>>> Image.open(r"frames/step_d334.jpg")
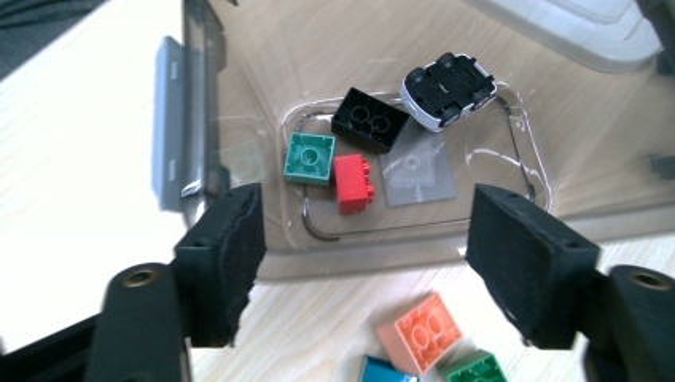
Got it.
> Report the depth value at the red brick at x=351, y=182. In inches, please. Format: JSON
{"result_in": 8.9}
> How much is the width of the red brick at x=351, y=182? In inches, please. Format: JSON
{"result_in": 0.9}
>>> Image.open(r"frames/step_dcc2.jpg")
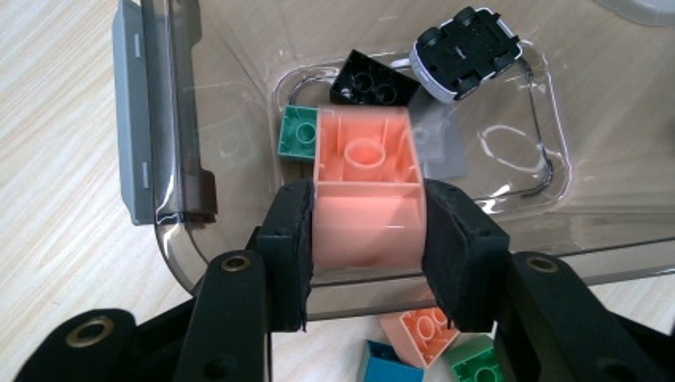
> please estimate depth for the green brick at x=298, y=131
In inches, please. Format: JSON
{"result_in": 8.5}
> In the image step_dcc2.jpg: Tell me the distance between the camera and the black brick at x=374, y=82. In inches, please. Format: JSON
{"result_in": 8.5}
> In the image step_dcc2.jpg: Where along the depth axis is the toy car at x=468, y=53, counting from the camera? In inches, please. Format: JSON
{"result_in": 7.8}
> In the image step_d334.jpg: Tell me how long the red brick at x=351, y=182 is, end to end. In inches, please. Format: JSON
{"result_in": 1.5}
